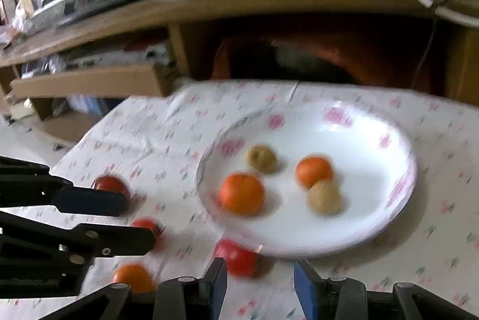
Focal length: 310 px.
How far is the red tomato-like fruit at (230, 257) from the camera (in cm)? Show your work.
Physical size ≈ 3.3 cm
Endpoints: (214, 249), (255, 269)
Apparent size = √((255 − 214)² + (269 − 249)²) = 46 px
Depth = focal length × physical size / apparent size = 310 × 3.3 / 46 = 22.2 cm
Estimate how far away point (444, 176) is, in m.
0.25
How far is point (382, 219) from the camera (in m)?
0.20
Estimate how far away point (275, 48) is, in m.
0.46
